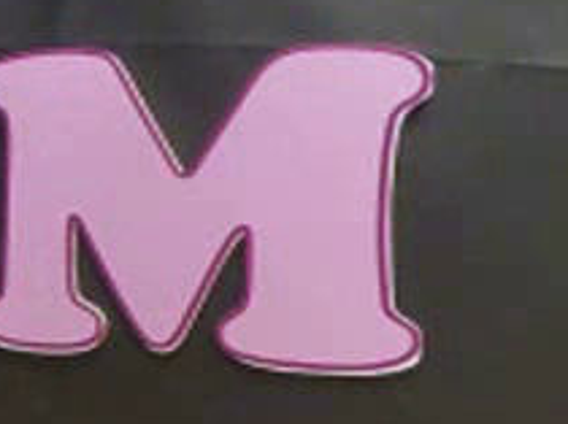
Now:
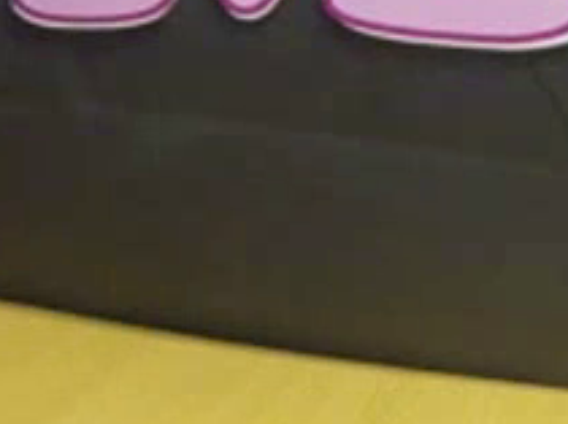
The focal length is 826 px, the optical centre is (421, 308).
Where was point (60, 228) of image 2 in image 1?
out of view
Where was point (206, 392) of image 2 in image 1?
out of view
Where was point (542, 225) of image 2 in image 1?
out of view
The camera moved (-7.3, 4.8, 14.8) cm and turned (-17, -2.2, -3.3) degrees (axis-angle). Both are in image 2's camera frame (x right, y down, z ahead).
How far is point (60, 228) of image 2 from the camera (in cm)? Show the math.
Same point in image 1: out of view, so can't triangulate
Estimated depth: about 60.4 cm
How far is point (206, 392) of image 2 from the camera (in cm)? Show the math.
Same point in image 1: out of view, so can't triangulate
Estimated depth: about 56.7 cm
